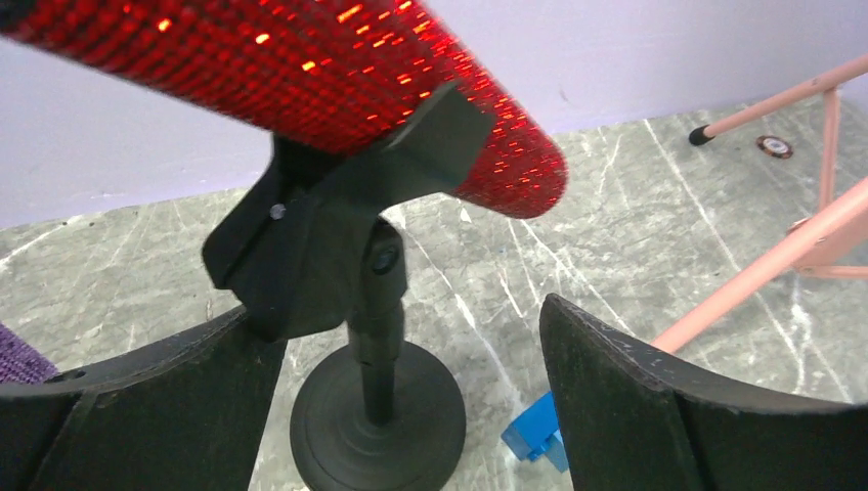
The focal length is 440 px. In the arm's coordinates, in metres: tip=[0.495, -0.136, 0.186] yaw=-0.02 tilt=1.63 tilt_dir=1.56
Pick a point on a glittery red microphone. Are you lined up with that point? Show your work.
Glittery red microphone: pixel (317, 69)
Spot straight below the gripper: (414, 300)
Offset right in the image ≈ -0.021 m
Offset up in the image ≈ -0.011 m (measured in the arm's xy plane; from this camera angle, the point appears above the landing spot)
Image right, in the arm's axes = (cos(yaw), sin(yaw)) = (cos(-0.02), sin(-0.02)) = (1.000, -0.020)
Image up, in the arm's axes = (-sin(yaw), cos(yaw)) = (0.020, 1.000)
Move = offset right × image right + offset up × image up = -0.021 × (1.000, -0.020) + (-0.011) × (0.020, 1.000) = (-0.021, -0.011) m
New position = tip + move = (0.495, -0.136) + (-0.021, -0.011) = (0.474, -0.147) m
Distance to move = √((-0.021)² + (-0.011)²) = 0.024 m
Lined up (within 0.02 m)? 0.024 ≥ 0.02, so no
